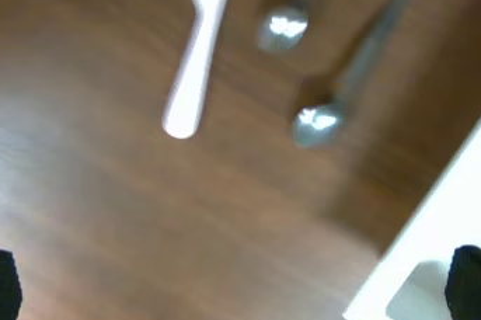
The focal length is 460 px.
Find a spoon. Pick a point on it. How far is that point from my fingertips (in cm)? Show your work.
Where the fingertips would meet: pixel (232, 273), depth ≈ 9.5 cm
Spoon: pixel (321, 118), depth ≈ 32.8 cm
Ahead = object depth − fingertip depth = 32.8 − 9.5 = 23.3 cm
Right of the fingertips ≈ 6.2 cm
Down from the fingertips ≈ -2.9 cm
Straight-line distance = √(ahead² + right² + down²) = √(23.3² + 6.2² + (-2.9)²) = 24.3 cm
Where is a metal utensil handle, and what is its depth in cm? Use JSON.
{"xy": [368, 55], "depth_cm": 32.0}
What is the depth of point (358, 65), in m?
0.323
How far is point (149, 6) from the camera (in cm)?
33.2
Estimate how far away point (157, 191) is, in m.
0.366
